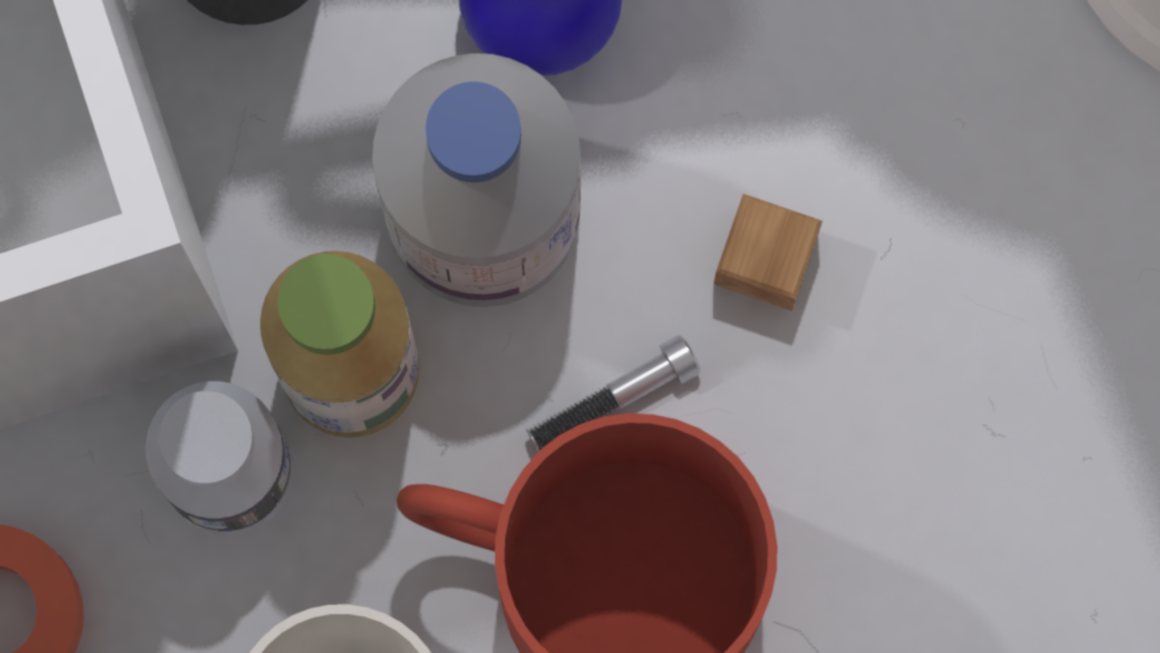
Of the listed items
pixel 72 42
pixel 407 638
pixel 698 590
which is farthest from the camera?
pixel 698 590

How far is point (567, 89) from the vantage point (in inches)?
59.60

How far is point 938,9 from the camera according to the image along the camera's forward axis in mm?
1518

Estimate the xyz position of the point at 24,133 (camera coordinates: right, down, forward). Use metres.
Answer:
(-0.193, -0.067, 1.508)

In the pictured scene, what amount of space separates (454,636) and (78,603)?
5.06 inches

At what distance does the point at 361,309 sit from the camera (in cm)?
135.1

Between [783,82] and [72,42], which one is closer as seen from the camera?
[72,42]

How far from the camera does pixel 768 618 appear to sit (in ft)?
4.875

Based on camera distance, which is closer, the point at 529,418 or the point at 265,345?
the point at 265,345

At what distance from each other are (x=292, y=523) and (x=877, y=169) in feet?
0.779

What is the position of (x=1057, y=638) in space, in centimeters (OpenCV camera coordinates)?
(16.3, 10.7, 148.5)

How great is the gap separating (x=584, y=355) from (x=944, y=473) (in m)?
0.131

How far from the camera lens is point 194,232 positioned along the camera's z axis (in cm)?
144.7

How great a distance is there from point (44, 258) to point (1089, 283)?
0.402 metres

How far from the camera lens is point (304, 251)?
1505mm

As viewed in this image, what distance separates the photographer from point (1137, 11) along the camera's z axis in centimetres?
148.2

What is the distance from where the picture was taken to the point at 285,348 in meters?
1.379

